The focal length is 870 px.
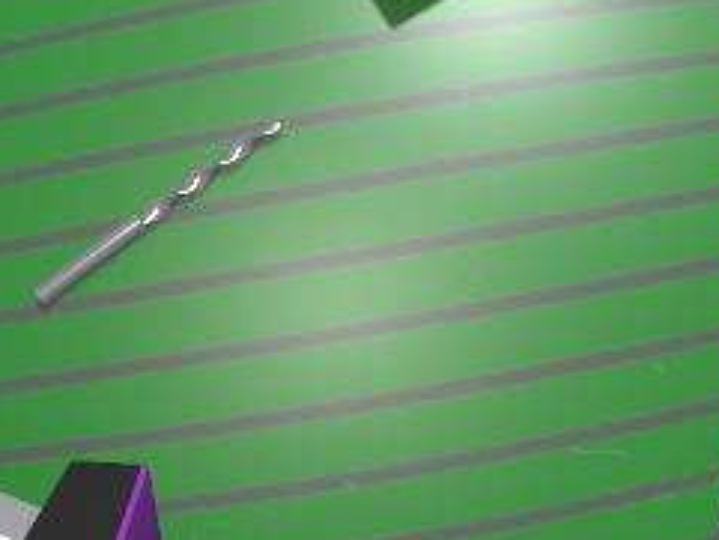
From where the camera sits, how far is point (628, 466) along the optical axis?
164 millimetres

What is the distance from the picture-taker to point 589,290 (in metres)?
0.166

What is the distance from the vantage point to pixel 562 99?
0.551ft

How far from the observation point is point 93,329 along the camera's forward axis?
6.59 inches
